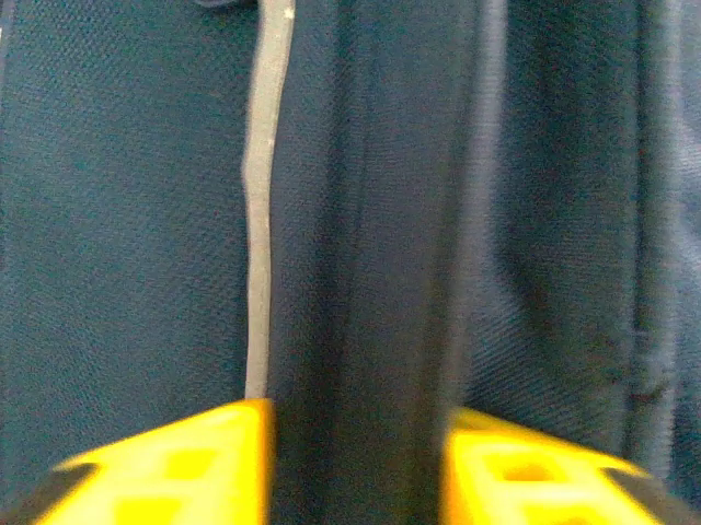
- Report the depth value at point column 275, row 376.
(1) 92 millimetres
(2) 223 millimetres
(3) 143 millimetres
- (1) 92 millimetres
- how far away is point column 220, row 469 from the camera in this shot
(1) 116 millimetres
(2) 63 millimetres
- (2) 63 millimetres
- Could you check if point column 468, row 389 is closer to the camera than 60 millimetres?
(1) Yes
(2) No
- (2) No
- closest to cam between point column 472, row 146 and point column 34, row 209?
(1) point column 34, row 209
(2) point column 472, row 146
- (2) point column 472, row 146
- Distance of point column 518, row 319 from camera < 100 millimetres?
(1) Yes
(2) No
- (1) Yes
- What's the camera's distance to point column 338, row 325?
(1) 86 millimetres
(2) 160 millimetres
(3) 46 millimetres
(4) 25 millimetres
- (1) 86 millimetres
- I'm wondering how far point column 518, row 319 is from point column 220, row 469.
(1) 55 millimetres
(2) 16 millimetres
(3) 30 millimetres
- (1) 55 millimetres
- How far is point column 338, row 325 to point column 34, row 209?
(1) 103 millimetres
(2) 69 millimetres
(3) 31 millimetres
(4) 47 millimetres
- (1) 103 millimetres
